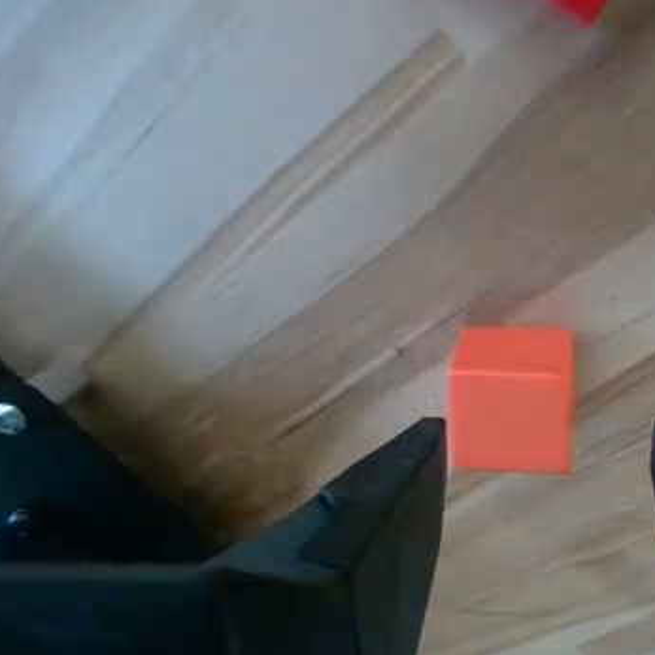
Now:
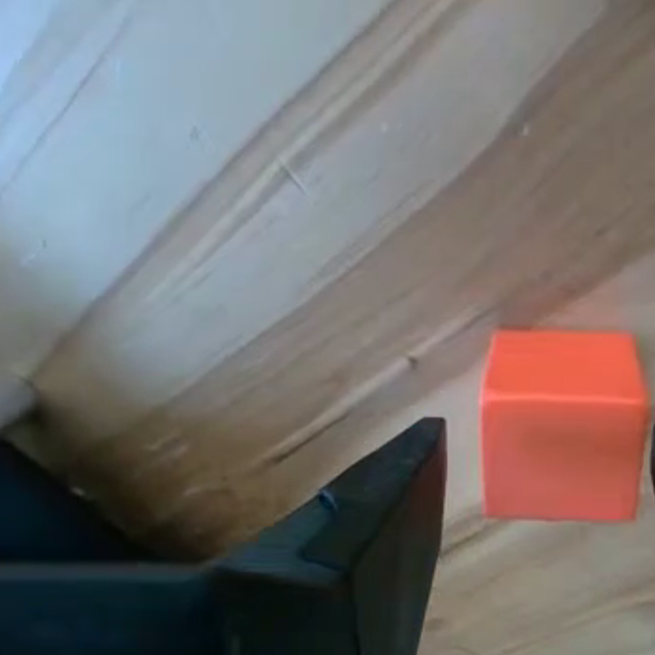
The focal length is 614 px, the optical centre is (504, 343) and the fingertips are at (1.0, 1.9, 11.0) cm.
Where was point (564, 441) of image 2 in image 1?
[513, 405]
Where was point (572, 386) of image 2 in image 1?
[519, 364]
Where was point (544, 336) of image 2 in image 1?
[502, 330]
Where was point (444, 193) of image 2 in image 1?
[425, 218]
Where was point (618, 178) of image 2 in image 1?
[558, 209]
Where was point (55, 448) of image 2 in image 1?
[104, 421]
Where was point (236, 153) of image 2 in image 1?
[263, 187]
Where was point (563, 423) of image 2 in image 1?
[512, 392]
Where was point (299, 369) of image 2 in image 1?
[308, 356]
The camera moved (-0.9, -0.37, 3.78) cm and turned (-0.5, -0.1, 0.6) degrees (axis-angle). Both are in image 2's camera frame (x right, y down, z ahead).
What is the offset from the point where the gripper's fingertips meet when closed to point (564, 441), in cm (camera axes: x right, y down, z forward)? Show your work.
Same point in image 1: (513, 405)
Lens distortion: small
Corrected for the turn = (513, 405) rotated by (0.5, 0.1, -0.6) degrees = (515, 399)
Disparity in x = 515 - 564 = -49 px
Pixels from centre = 515 - 504 = 11 px
Depth = (focal length · move right - pixels from centre · move ahead) / disparity = (614 · (-0.9) - 11 · 3.78) / (-49) = (-552.6 - 41.58) / (-49) = -594.18 / (-49) = 12.1 cm
Right of the camera = (x - centre x) · depth / focal length = (564 - 504) · 12.1 / 614 = 1.2 cm
Down from the camera = (y - centre y) · depth / focal length = (441 - 343) · 12.1 / 614 = 1.9 cm
From the fingertips = (right, down, depth) - fingertips = (1.2, 1.9, 12.1) - (1.0, 1.9, 11.0) = (0.2, 0.0, 1.1) cm
Would closing now pinch that exact spot? maybe
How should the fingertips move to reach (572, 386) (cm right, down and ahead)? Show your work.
Same point in image 1: (519, 364)
Lens distortion: small
Corrected for the turn = (519, 364) rotated by (0.5, 0.1, -0.6) degrees = (520, 358)
Disparity in x = 520 - 572 = -52 px
Pixels from centre = 520 - 504 = 16 px
Depth = (focal length · move right - pixels from centre · move ahead) / disparity = (614 · (-0.9) - 16 · 3.78) / (-52) = (-552.6 - 60.48) / (-52) = -613.08 / (-52) = 11.8 cm
Right of the camera = (x - centre x) · depth / focal length = (572 - 504) · 11.8 / 614 = 1.3 cm
Down from the camera = (y - centre y) · depth / focal length = (386 - 343) · 11.8 / 614 = 0.8 cm
From the fingertips = (right, down, depth) - fingertips = (1.3, 0.8, 11.8) - (1.0, 1.9, 11.0) = (0.3, -1.1, 0.8) cm
Would closing now pinch that exact spot? maybe
